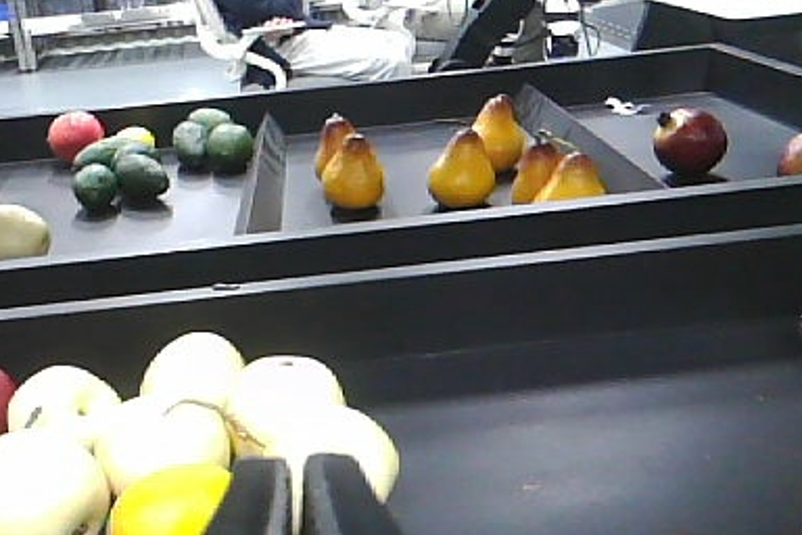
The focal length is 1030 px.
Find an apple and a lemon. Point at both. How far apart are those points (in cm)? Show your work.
Apple: pixel (690, 136), depth ~ 116.4 cm
Lemon: pixel (159, 515), depth ~ 56.2 cm
Gap in the image plane ~ 59.4 cm
Depth gap = 116.4 - 56.2 = 60.2 cm
Distance = sqrt(gap in the image plane**2 + depth gap**2) = sqrt(59.4**2 + 60.2**2) = 84.6 cm
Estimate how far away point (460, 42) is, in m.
2.55
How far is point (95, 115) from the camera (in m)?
1.59
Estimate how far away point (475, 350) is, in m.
0.84
